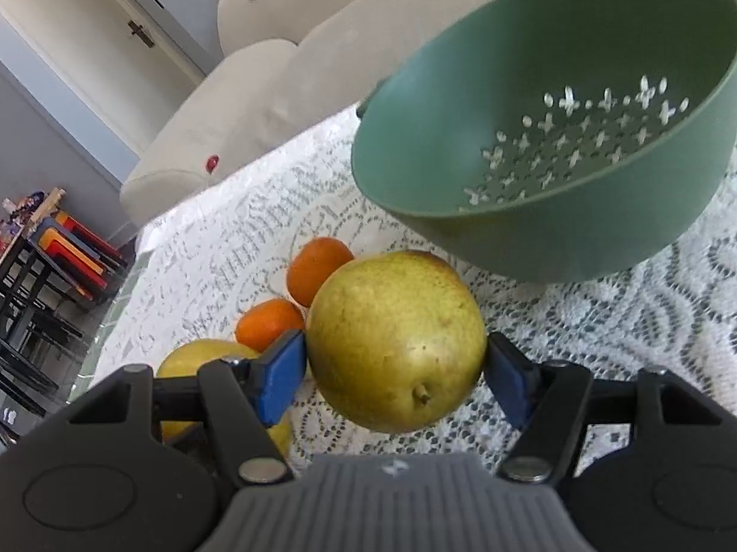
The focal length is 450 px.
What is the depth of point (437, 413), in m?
0.118
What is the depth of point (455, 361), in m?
0.118
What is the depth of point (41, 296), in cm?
297.9
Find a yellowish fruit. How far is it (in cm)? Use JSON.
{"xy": [394, 326], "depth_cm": 11.8}
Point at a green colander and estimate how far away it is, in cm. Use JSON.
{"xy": [561, 133], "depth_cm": 26.8}
